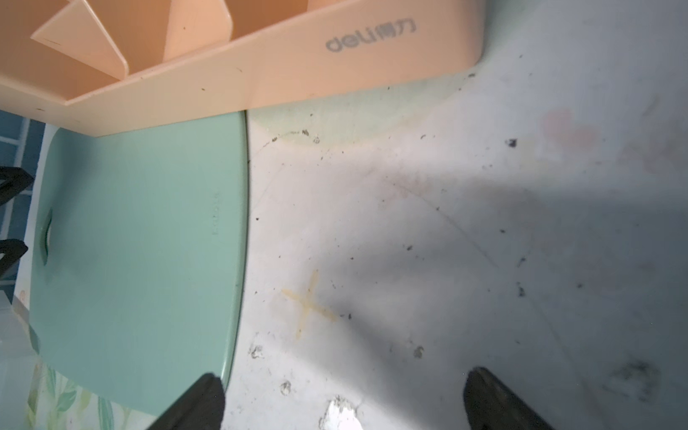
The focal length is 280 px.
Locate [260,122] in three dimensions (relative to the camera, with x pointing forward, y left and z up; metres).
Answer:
(0.157, 0.047, 0.048)

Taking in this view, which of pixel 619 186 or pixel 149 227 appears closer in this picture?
pixel 619 186

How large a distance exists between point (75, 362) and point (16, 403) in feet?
0.442

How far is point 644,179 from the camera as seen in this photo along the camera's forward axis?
8.6 cm

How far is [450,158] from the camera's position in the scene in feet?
0.363

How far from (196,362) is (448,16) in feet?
0.639

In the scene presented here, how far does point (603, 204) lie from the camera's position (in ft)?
0.295

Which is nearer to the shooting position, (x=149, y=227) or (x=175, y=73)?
(x=175, y=73)

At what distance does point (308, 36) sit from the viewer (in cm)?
9.2

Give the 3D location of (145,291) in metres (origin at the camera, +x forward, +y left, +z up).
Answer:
(0.193, 0.140, -0.050)

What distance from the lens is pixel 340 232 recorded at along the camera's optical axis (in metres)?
0.129

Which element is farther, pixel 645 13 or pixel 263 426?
pixel 263 426

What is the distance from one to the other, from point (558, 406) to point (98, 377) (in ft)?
0.972

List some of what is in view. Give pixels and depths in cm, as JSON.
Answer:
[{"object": "peach file organizer", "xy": [278, 68], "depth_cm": 11.4}]

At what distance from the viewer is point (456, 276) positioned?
106 mm

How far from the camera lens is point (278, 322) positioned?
0.459 feet

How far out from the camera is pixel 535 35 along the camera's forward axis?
0.101m

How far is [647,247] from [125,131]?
298 millimetres
